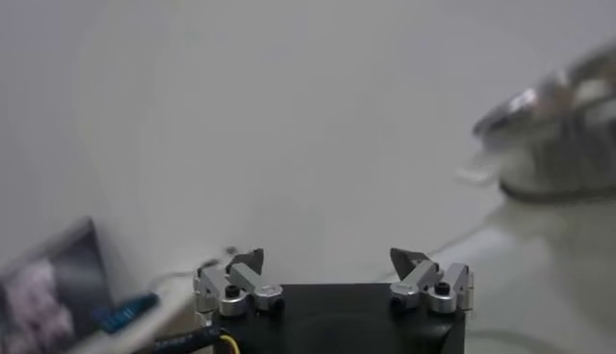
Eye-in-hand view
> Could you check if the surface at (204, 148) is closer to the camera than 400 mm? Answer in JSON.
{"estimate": false}
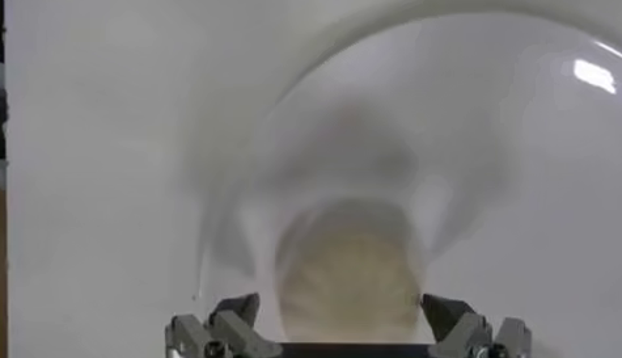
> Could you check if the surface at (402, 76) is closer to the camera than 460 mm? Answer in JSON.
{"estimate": true}
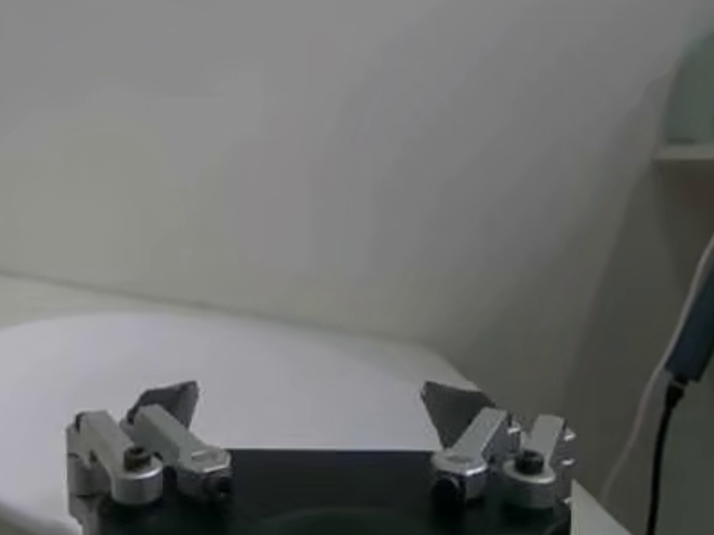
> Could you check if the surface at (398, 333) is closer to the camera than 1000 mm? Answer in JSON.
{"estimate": true}
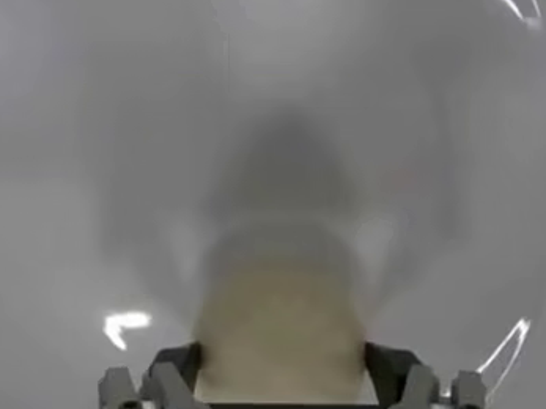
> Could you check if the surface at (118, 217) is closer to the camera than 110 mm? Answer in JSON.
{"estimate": false}
